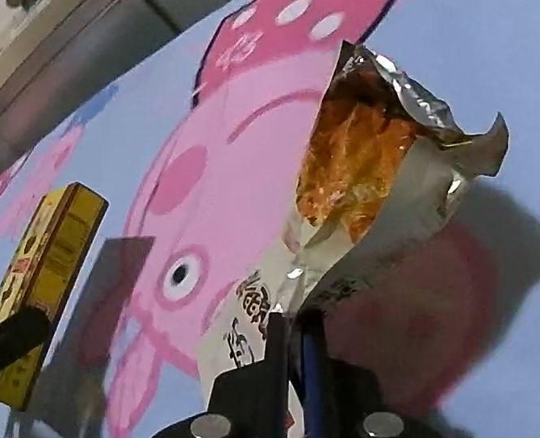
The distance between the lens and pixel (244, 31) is 0.363 m.
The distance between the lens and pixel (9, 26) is 1.145 m.
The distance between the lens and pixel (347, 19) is 0.273 m.
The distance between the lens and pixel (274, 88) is 0.278 m.
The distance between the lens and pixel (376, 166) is 0.111 m.
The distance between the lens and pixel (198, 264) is 0.233 m.
